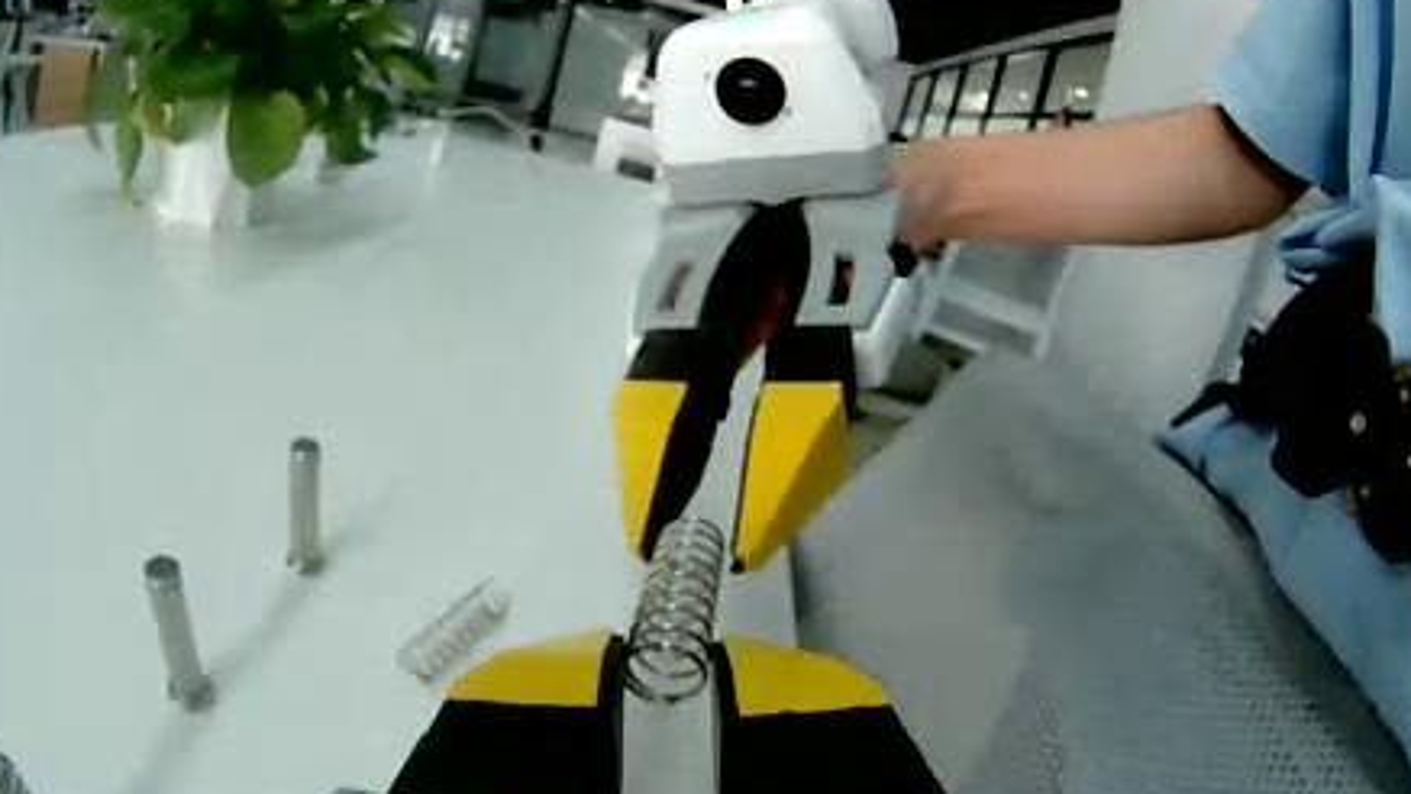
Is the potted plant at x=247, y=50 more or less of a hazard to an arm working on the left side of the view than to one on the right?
more
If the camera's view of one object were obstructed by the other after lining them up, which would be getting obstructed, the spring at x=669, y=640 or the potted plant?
the potted plant
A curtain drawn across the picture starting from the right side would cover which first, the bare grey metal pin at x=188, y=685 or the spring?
the spring
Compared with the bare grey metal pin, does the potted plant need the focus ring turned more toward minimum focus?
no
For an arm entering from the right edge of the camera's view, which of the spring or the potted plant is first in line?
the spring
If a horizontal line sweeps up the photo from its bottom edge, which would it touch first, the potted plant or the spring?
the spring
